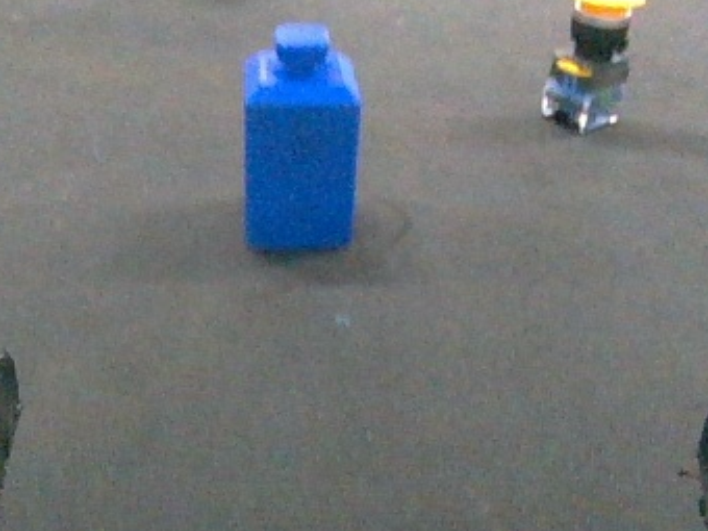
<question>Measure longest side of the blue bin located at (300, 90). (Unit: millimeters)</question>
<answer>95 millimeters or so.</answer>
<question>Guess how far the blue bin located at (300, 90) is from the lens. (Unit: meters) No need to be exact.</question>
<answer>Roughly 0.34 meters.</answer>
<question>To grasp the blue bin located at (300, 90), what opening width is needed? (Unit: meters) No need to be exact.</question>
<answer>About 0.05 meters.</answer>
